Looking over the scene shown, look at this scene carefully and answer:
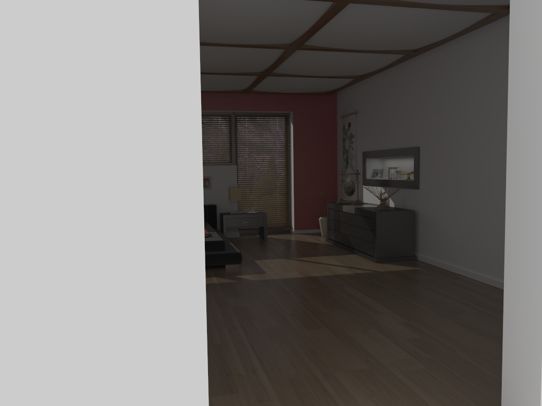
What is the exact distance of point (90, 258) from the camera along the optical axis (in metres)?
1.32

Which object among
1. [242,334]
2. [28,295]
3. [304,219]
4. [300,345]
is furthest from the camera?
[304,219]

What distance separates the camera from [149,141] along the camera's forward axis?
1.33m

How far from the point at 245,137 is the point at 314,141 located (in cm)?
119

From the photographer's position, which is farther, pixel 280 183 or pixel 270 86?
pixel 280 183

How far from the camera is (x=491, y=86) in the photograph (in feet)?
14.3

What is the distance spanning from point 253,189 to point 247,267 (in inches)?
113

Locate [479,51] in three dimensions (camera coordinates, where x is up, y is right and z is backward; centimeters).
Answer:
(146, 201, -451)

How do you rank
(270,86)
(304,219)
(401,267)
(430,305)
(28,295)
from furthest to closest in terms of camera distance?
(304,219)
(270,86)
(401,267)
(430,305)
(28,295)

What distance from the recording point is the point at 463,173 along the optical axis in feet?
15.8

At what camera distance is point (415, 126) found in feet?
18.7

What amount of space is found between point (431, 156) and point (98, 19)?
4694 millimetres

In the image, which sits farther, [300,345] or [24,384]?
[300,345]

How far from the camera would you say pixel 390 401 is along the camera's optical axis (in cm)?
226

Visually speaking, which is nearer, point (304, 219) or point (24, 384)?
point (24, 384)

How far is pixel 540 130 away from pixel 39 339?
5.78ft

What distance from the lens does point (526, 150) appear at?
1738mm

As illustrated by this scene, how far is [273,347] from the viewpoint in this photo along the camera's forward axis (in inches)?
117

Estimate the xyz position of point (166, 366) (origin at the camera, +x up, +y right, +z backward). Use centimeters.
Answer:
(-48, -31, -139)

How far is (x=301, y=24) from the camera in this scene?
13.1 ft

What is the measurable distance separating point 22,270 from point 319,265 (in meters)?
4.41

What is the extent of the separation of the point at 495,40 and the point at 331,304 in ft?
9.29

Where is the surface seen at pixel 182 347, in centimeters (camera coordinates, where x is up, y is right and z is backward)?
(-43, -26, -140)
